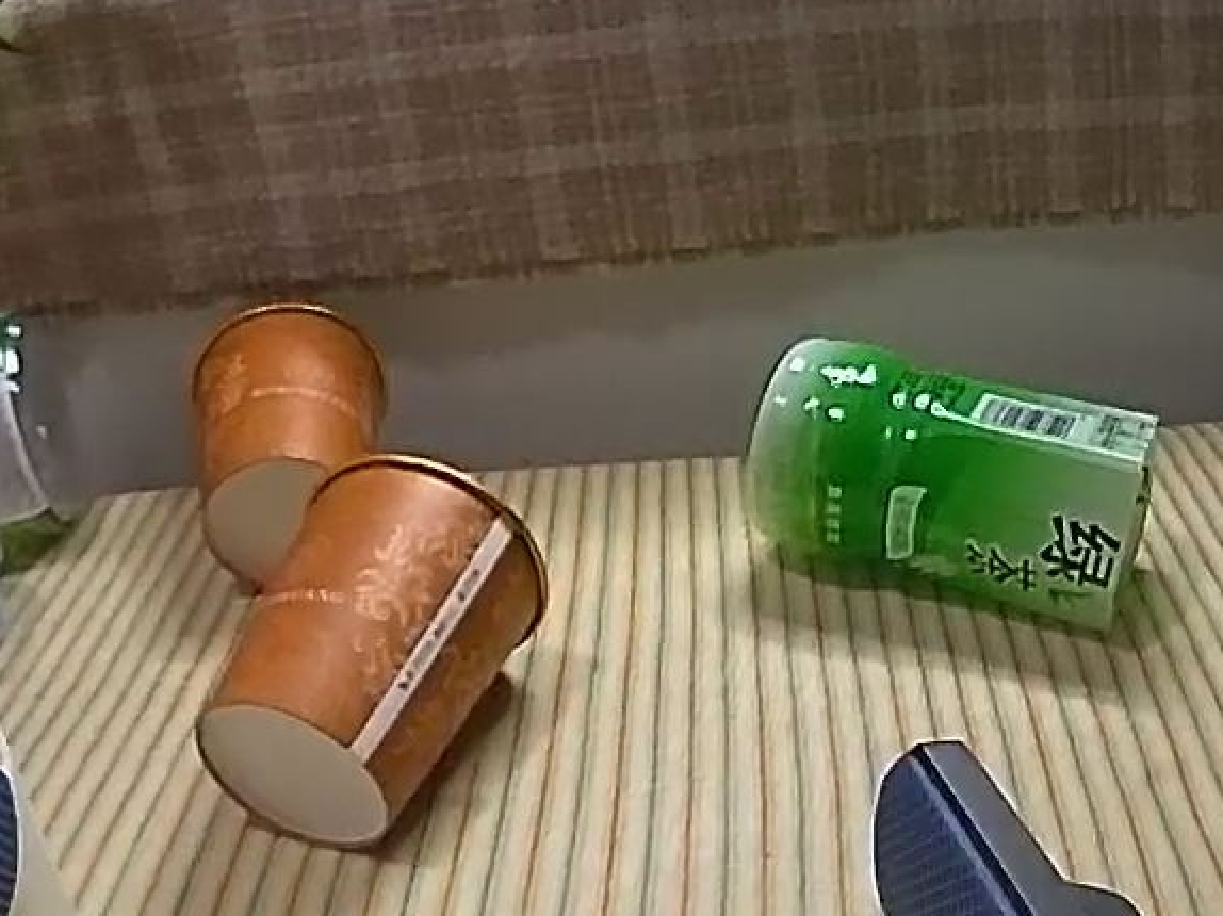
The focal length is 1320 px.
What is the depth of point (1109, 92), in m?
0.425
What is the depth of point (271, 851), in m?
0.316
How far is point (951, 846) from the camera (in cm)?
9.6
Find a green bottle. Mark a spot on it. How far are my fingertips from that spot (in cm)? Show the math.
Where the fingertips would meet: at (457, 768), depth ≈ 12.9 cm
Green bottle: at (1008, 495), depth ≈ 33.5 cm
Ahead = object depth - fingertip depth = 33.5 - 12.9 = 20.6 cm
Right of the fingertips ≈ 15.2 cm
Down from the fingertips ≈ -1.3 cm
Total distance = √(ahead² + right² + down²) = √(20.6² + 15.2² + (-1.3)²) = 25.6 cm
